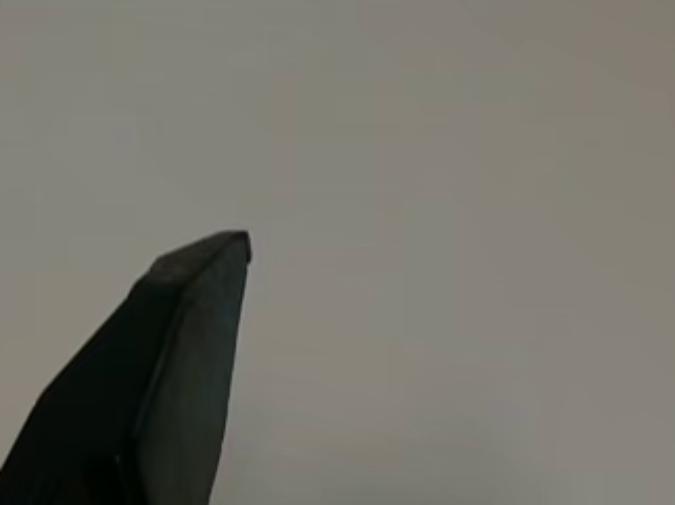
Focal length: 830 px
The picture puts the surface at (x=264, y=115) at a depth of 34.5 cm.
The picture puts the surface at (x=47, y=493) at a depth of 7.6 cm.
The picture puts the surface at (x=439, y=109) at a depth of 35.4 cm.
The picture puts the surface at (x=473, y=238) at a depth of 31.0 cm.
